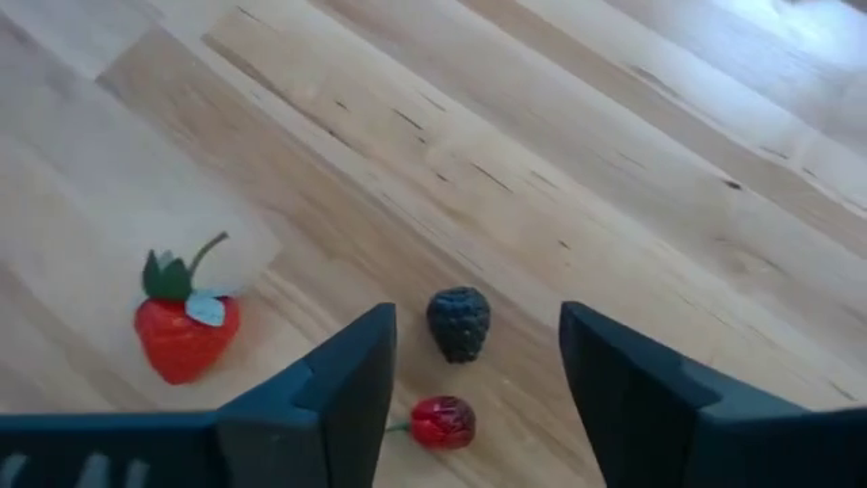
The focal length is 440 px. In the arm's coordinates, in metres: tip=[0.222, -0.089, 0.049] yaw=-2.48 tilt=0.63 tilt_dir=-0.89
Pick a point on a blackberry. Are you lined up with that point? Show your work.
Blackberry: at (461, 323)
Where the gripper would land if lowered straight down: (474, 335)
Offset right in the picture ≈ -0.005 m
Offset up in the picture ≈ 0.004 m
Picture right, in the arm's axes = (cos(yaw), sin(yaw)) = (cos(-2.48), sin(-2.48)) = (-0.789, -0.614)
Picture up, in the arm's axes = (-sin(yaw), cos(yaw)) = (0.614, -0.789)
Move = offset right · picture right + offset up · picture up = -0.005 · (-0.789, -0.614) + 0.004 · (0.614, -0.789) = (0.006, 0.000) m
New position = tip + move = (0.222, -0.089) + (0.006, 0.000) = (0.228, -0.089) m
Distance to move = √(0.006² + 0.000²) = 0.006 m
Lined up (within 0.02 m)? 0.006 < 0.02, so yes
